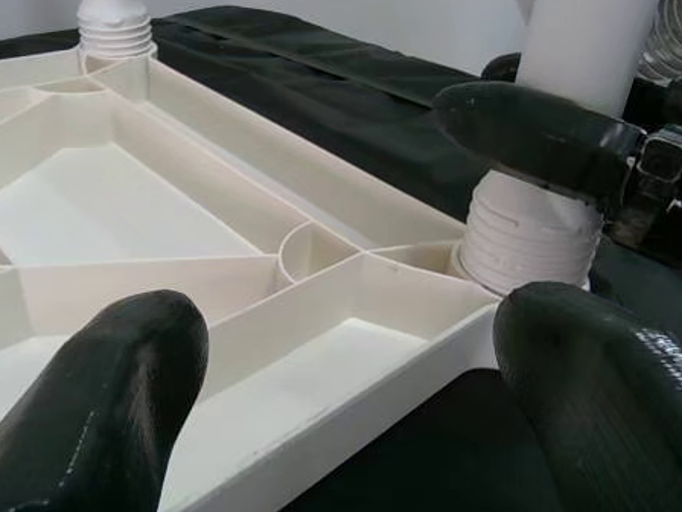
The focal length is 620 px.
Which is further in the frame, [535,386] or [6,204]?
[6,204]

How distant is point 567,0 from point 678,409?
0.166 metres

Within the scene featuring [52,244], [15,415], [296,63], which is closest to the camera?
[15,415]

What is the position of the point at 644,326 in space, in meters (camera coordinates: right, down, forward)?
(0.037, 0.009, 0.076)

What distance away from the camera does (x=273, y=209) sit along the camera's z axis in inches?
10.83

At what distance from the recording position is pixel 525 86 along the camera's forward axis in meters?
0.213

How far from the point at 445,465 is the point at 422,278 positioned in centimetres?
7.0

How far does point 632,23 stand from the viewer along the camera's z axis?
194mm

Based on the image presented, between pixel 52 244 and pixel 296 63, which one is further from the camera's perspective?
pixel 296 63

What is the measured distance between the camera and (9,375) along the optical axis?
0.199m

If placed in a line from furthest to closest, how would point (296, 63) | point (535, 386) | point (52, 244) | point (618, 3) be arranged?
point (296, 63) > point (52, 244) > point (618, 3) > point (535, 386)

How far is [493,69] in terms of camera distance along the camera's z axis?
23.7 centimetres

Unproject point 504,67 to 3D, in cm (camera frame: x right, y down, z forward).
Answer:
(6.1, -7.0, 23.4)

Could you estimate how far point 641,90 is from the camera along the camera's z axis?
8.25 inches

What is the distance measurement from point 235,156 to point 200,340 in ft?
0.853

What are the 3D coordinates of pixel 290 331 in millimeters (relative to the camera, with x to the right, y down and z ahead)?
(-18, 27, 219)

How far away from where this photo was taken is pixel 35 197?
299 millimetres

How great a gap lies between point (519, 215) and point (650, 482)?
16.9cm

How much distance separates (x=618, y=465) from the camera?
70mm

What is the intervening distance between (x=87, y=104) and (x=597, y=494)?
1.141 ft

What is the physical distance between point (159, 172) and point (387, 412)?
7.87 inches

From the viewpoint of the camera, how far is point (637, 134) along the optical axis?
7.52 inches

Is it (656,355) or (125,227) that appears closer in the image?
(656,355)
